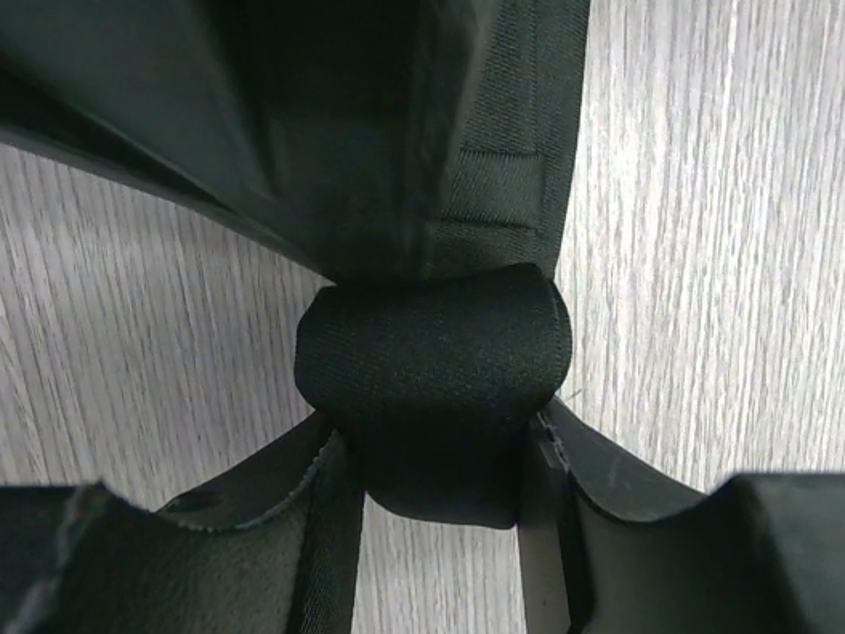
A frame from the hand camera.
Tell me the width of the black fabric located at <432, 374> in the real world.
Probably around 1.6 in.
